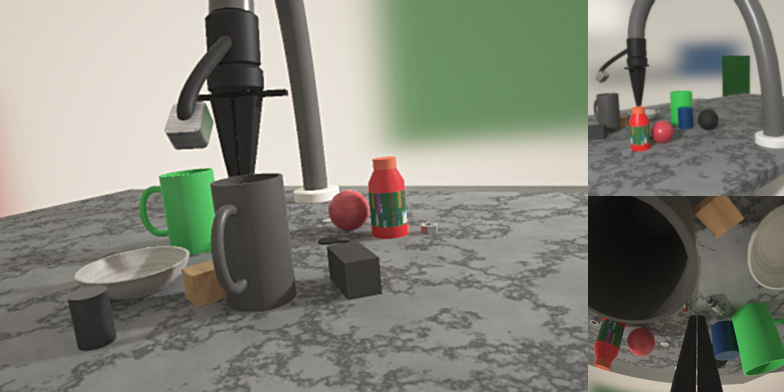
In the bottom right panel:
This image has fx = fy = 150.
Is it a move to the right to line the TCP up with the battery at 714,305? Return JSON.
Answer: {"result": true}
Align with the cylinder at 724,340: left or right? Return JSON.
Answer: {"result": "right"}
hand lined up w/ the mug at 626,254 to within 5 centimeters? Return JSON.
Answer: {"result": false}
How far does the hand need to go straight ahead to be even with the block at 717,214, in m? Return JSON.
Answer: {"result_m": 0.044}
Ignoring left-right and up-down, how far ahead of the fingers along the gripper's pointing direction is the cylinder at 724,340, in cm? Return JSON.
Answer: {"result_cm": 2.3}
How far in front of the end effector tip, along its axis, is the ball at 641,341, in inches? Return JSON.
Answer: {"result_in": 0.7}
